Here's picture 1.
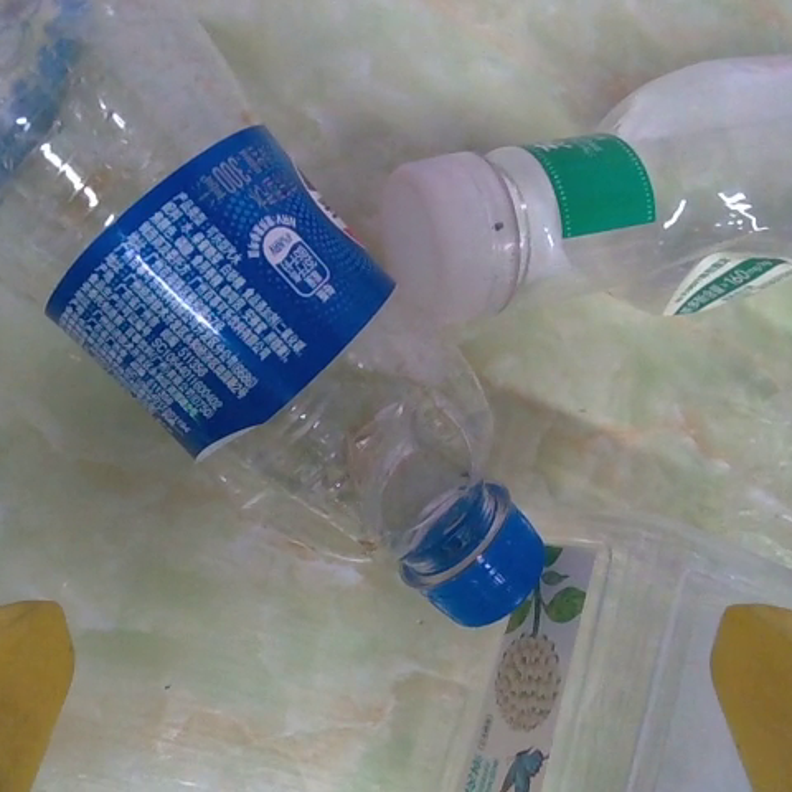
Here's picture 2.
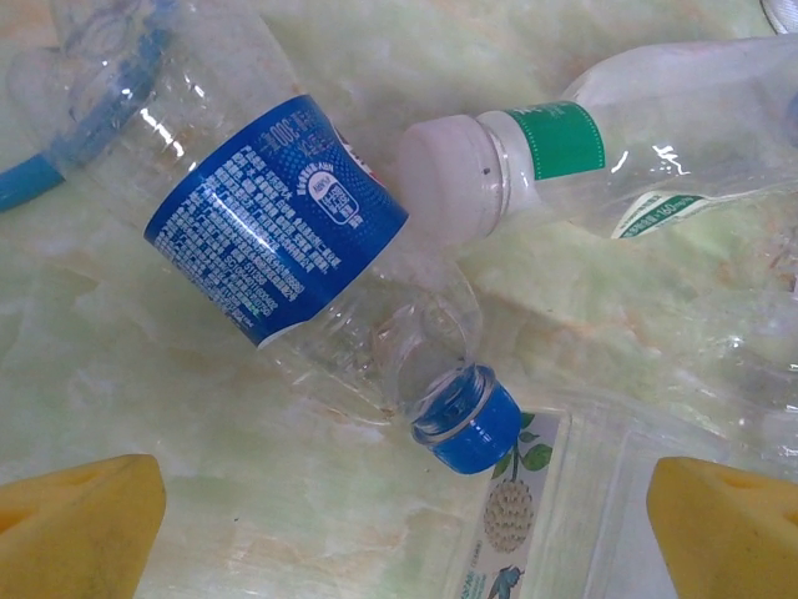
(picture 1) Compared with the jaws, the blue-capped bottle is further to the left in the image.
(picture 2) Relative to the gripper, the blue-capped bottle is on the left.
